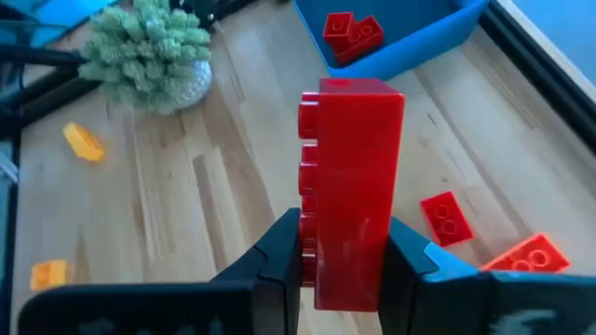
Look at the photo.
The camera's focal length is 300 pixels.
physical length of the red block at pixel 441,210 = 0.046 m
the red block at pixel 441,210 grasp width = 0.032 m
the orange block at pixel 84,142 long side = 0.071 m
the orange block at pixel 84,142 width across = 0.035 m
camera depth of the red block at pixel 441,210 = 0.288 m
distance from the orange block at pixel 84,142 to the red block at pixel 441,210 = 0.487 m
